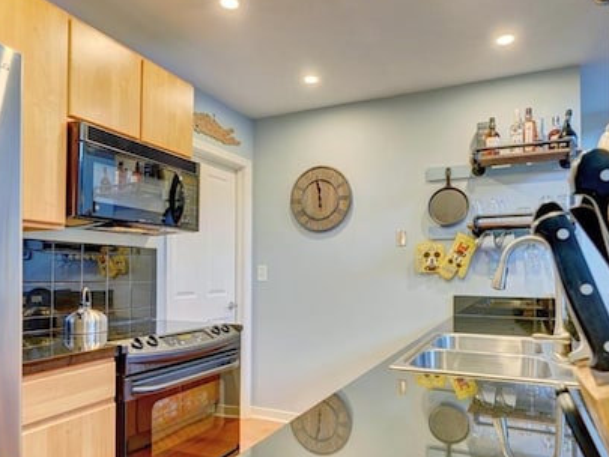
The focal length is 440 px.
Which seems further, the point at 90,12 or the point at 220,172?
the point at 220,172

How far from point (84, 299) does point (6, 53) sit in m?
1.16

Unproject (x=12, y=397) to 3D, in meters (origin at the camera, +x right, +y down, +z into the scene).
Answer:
(-0.81, 0.48, 1.23)

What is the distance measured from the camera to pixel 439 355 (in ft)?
5.75

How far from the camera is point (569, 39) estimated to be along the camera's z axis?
2319 mm

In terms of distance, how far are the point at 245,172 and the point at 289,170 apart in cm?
36

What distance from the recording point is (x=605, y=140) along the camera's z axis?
2137 millimetres

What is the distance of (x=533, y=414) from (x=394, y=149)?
2431 millimetres

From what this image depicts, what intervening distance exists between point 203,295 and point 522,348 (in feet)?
6.97

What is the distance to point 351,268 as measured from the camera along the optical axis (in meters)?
3.19

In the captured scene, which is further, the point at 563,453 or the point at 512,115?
the point at 512,115

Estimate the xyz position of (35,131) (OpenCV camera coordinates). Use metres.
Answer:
(-1.00, -0.35, 1.72)

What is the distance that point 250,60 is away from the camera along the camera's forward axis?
2.64m

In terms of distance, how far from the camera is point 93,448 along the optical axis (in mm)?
1562

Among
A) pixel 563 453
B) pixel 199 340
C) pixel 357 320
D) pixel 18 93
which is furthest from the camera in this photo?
pixel 357 320

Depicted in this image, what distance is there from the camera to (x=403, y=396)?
1043 mm

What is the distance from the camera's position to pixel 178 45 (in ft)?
8.16

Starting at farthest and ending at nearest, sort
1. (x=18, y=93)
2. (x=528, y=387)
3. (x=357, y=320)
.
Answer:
(x=357, y=320), (x=18, y=93), (x=528, y=387)

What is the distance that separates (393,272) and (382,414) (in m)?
2.17

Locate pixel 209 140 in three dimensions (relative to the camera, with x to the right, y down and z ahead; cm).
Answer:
(-66, -60, 317)

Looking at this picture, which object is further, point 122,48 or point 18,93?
point 122,48

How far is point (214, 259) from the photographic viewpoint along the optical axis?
330 cm

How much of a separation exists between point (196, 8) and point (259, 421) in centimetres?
281
